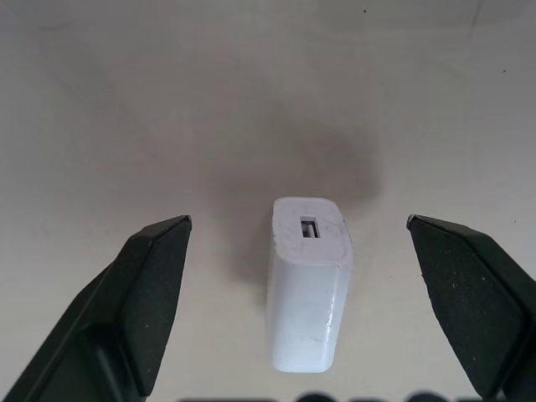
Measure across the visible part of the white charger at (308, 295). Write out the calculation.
Physical size ~ 5.7 cm
Endpoints: (303, 373), (315, 197)
Apparent size = sqrt((315 - 303)**2 + (373 - 197)**2) = 176 px
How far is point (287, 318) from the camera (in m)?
0.095
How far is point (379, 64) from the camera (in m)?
0.090
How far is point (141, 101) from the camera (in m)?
0.093
